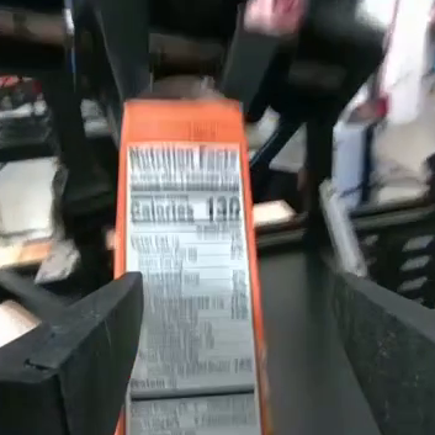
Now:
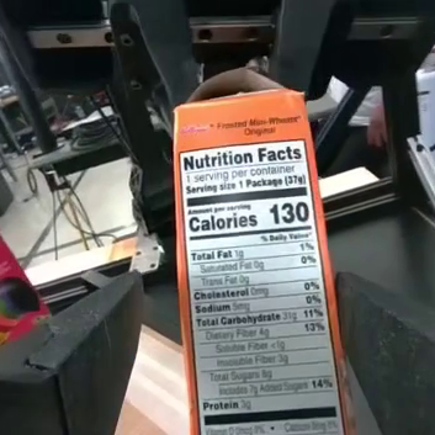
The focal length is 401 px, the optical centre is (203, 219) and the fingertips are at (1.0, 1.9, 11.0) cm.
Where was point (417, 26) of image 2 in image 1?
[342, 78]
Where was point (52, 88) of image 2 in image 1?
out of view
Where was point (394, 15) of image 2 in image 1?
[326, 65]
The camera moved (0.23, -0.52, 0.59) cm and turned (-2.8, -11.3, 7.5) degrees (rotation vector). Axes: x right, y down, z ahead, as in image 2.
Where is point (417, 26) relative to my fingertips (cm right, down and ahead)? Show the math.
Same point in image 1: (342, 78)
Lens distortion: small
With the camera's turn undone = (342, 78) rotated by (2.8, 11.3, -7.5) degrees = (418, 17)
Shift in y = 17 - 26 = -9 px, too small to triangulate
Estimated depth ≈ 17.3 cm
Right of the camera ≈ 9.4 cm
Down from the camera ≈ -8.4 cm
Offset = (right, down, depth) - fingertips = (9.4, -8.4, 17.3) - (1.0, 1.9, 11.0) = (8.4, -10.3, 6.3) cm
Is that point where the fingertips would close? no
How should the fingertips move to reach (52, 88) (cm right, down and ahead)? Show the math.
Same point in image 1: out of view, so can't triangulate
Estimated depth ≈ 19.0 cm
Right of the camera = (x - centre x) × depth / focal length = (52 - 203) × 19.0 / 401 = -7.2 cm
Down from the camera = (y - centre y) × depth / focal length = (88 - 219) × 19.0 / 401 = -6.2 cm
Offset = (right, down, depth) - fingertips = (-7.2, -6.2, 19.0) - (1.0, 1.9, 11.0) = (-8.2, -8.1, 8.0) cm
Is that point where the fingertips would close? no
